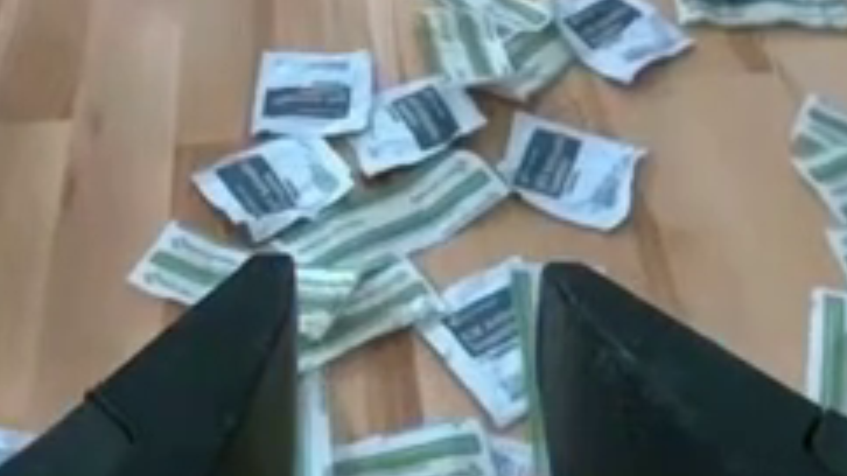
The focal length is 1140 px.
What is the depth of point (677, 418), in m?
0.075
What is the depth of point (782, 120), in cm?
47.4
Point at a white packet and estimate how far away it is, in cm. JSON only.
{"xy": [572, 169], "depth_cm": 45.2}
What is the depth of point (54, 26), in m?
0.531
